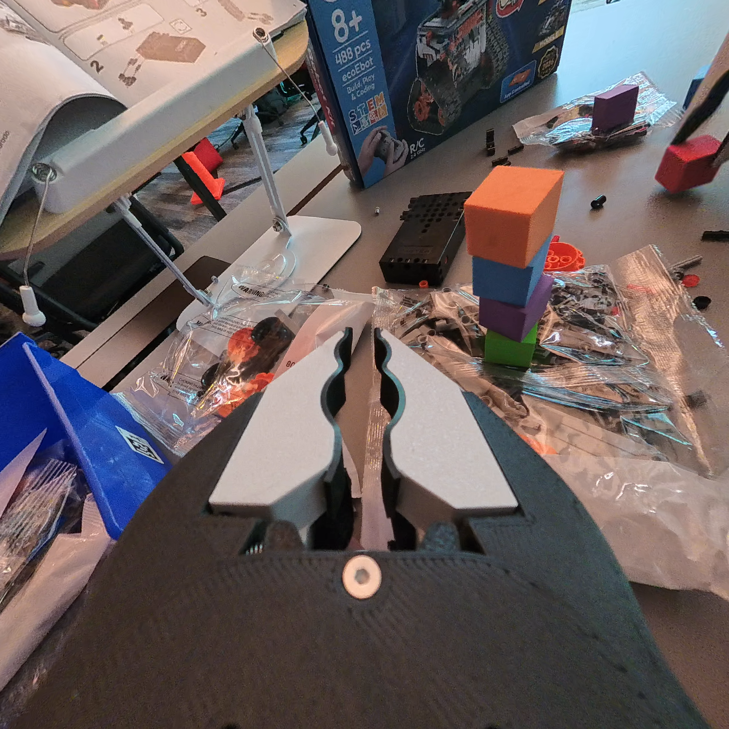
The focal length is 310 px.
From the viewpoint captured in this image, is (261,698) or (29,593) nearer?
(261,698)

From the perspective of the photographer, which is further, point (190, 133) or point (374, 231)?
point (374, 231)

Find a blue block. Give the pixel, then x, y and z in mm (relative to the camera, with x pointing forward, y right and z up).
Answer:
(507,278), at (136, 64, 38)

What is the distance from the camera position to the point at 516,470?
2.78 inches

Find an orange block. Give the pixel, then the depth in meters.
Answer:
[510,215], 0.111 meters

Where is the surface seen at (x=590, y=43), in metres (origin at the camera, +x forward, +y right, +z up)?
(0.438, 0.324, 0.460)

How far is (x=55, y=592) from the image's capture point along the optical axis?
151 mm

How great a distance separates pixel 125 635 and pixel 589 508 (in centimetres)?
14.9

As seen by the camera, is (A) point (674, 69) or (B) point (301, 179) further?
(B) point (301, 179)

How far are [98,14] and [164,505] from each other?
34.8cm

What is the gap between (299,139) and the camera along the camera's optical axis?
10.103 feet

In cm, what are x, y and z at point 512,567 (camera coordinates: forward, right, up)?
(5.4, 2.6, -3.6)

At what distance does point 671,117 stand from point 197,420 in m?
0.512

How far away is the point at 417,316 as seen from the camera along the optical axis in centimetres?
22.9

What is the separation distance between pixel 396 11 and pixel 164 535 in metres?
0.463

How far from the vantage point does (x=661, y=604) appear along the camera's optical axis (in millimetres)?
126

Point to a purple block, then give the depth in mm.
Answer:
(513, 315), 149 mm

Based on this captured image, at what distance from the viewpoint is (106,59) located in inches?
8.31

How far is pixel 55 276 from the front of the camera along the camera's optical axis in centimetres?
100.9

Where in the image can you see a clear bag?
(591, 355)

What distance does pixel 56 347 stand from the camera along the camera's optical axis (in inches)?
66.60

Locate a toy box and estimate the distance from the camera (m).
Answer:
[434,79], 0.362 m

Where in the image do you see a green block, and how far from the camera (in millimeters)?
(508, 349), 172 millimeters
